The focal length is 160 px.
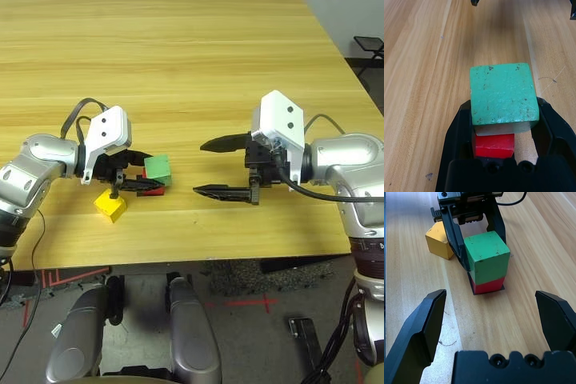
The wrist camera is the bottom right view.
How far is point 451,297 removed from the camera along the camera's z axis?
230 millimetres

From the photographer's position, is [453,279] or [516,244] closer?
[453,279]

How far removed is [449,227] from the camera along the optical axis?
0.175 meters

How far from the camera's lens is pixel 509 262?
26.7 cm

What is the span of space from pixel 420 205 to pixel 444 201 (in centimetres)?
18.8

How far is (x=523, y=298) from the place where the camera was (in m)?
0.236

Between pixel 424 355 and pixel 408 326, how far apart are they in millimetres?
19

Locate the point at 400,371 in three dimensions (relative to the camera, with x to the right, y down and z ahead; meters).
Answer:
(-0.032, 0.034, 0.063)

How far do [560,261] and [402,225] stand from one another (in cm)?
29.5

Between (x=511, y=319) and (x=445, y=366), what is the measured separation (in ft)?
0.338

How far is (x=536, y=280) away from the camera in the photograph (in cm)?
25.3

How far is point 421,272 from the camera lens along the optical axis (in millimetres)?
246

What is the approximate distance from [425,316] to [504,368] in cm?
5.0

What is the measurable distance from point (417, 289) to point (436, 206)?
0.646ft

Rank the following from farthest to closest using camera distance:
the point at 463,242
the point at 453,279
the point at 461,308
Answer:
the point at 453,279, the point at 461,308, the point at 463,242

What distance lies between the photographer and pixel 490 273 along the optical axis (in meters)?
0.177

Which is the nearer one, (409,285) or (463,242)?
(463,242)

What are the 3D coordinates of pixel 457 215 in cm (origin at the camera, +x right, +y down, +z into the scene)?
(-2.9, -9.3, 20.0)

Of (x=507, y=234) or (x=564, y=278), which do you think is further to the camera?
(x=507, y=234)

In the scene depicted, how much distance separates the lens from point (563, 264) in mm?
273

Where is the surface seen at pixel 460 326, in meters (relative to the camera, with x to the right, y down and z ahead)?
(-0.025, 0.051, 0.210)

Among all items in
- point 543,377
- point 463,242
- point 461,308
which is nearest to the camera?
point 543,377

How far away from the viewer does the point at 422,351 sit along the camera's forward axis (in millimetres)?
83
